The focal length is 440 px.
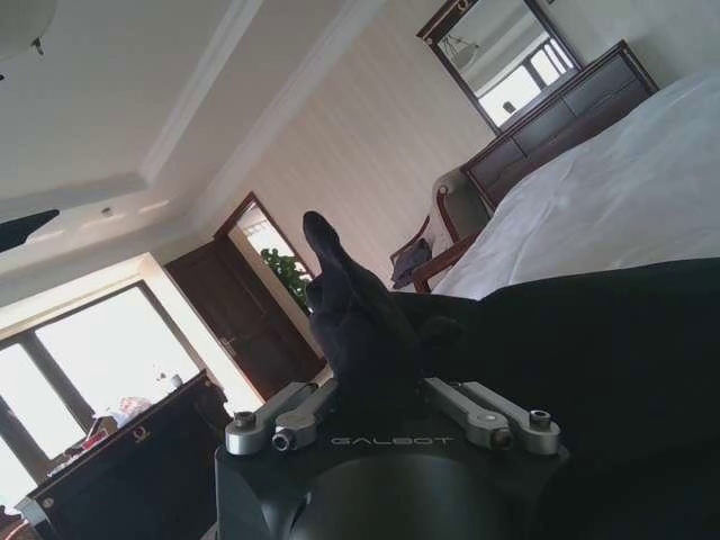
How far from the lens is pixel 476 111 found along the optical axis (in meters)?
3.343

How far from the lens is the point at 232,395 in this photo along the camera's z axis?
16.103 ft

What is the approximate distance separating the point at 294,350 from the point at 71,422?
7.481 ft

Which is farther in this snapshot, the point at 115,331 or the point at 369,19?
the point at 115,331

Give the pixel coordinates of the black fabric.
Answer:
[360,326]

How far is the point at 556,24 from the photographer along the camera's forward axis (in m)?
2.916

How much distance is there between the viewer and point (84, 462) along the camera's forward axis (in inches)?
94.71

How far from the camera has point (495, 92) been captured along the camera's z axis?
10.522ft

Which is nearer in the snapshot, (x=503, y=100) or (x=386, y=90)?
(x=503, y=100)

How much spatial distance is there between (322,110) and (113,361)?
3.329 meters

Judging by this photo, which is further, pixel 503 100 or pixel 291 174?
pixel 291 174

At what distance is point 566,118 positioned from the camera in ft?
8.768

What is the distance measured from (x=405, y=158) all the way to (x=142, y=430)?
2830 mm

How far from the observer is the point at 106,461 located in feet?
8.273

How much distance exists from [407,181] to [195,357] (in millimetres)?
3089

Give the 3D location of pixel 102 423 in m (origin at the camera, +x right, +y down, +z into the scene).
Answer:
(-1.780, 1.056, 3.082)

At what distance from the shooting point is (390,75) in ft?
11.732

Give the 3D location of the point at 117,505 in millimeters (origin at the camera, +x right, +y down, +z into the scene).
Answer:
(-1343, 1311, 2466)
